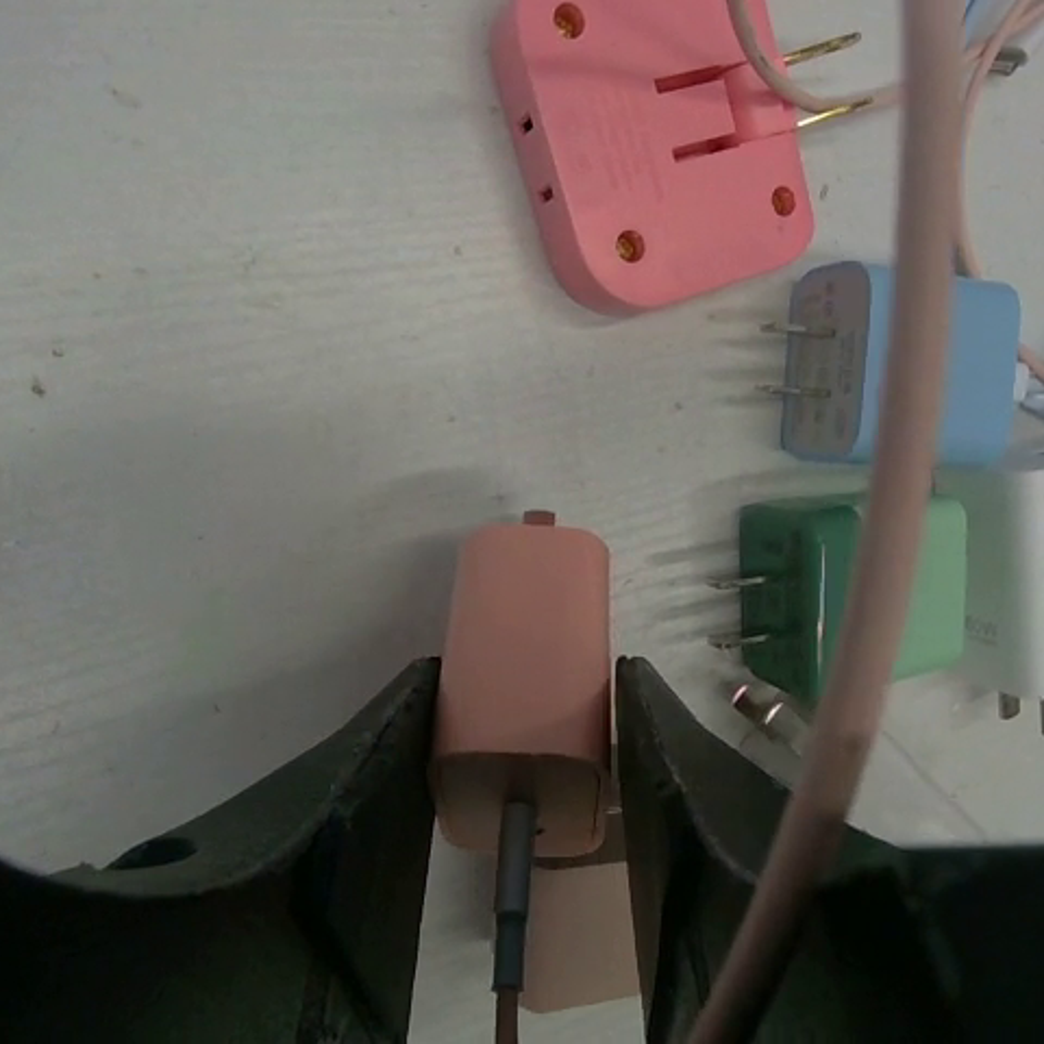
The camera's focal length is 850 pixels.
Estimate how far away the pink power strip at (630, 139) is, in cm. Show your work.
True size ≈ 5.3 cm
Edges: (523, 171), (776, 98)
Apparent size = √((776 − 523)² + (171 − 98)²) = 263 px
Distance = focal length × true size / apparent size = 850 × 5.3 / 263 = 17.1 cm
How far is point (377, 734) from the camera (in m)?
0.11
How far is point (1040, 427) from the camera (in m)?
0.23
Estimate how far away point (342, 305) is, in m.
0.15
